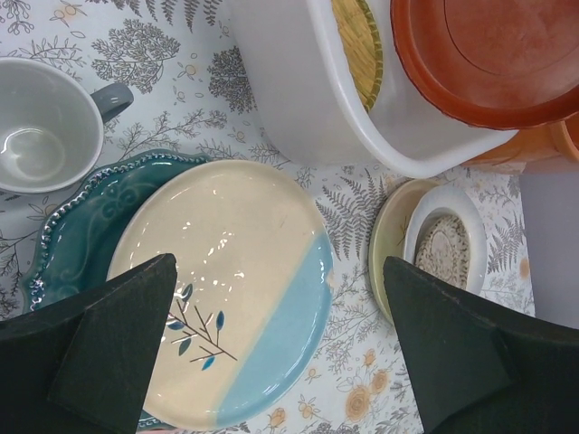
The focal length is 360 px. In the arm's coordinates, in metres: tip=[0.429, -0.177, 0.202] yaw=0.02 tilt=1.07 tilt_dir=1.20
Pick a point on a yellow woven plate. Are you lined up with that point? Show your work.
Yellow woven plate: at (356, 24)
Going straight down, the gripper lands at: (180, 254)
Error right in the image: about 0.203 m
Error up in the image: about 0.256 m
Image right, in the arm's axes = (cos(yaw), sin(yaw)) = (cos(0.02), sin(0.02)) = (1.000, 0.020)
Image up, in the arm's axes = (-sin(yaw), cos(yaw)) = (-0.020, 1.000)
Move = error right * image right + error up * image up = 0.203 * (1.000, 0.020) + 0.256 * (-0.020, 1.000) = (0.198, 0.260) m
New position = tip + move = (0.429, -0.177) + (0.198, 0.260) = (0.627, 0.083) m
Distance to move = sqrt(0.198^2 + 0.260^2) = 0.327 m
Lined up (within 0.02 m)? 0.327 >= 0.02, so no
